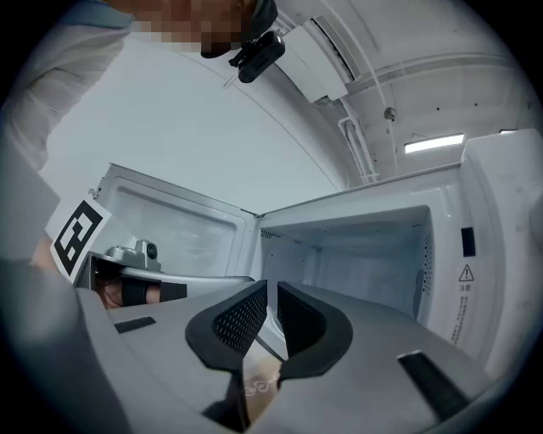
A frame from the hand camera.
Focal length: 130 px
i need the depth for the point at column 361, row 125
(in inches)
77.6
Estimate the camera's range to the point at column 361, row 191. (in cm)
12.5
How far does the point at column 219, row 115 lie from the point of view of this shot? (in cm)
68.2
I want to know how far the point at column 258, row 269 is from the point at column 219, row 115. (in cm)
95.4
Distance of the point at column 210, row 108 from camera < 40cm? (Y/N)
N
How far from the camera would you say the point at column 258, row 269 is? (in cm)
26.7
